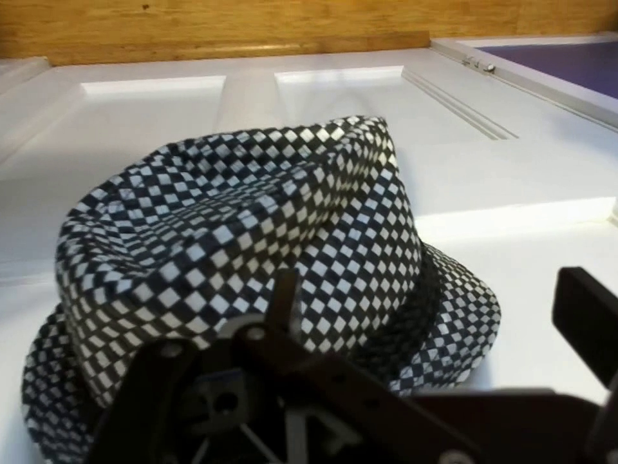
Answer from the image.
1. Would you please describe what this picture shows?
A checked hat rests on a white panelled surface, with dark gripper parts in the foreground and a strip of wood behind.
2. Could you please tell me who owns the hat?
I'm sorry, but I can't tell who owns the hat from the photo.
3. Say which is more distant from the camera: pixel x=129, y=118 or pixel x=352, y=309.
Looks like pixel x=129, y=118.
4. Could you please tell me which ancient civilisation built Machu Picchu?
Machu Picchu was built by the Inca in the fifteenth century.
5. Please verify whether the lens is less than 84 millimetres from the hat at pixel x=232, y=238.
No.
6. depth of pixel x=496, y=109
Report lengths in mm.
It's roughly 740 millimetres from the lens.
7. In terms of distance to the camera, which is greater: pixel x=405, y=51 or the white door at pixel x=516, y=276?
Pixel x=405, y=51 is more distant.
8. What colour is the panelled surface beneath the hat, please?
It is white.
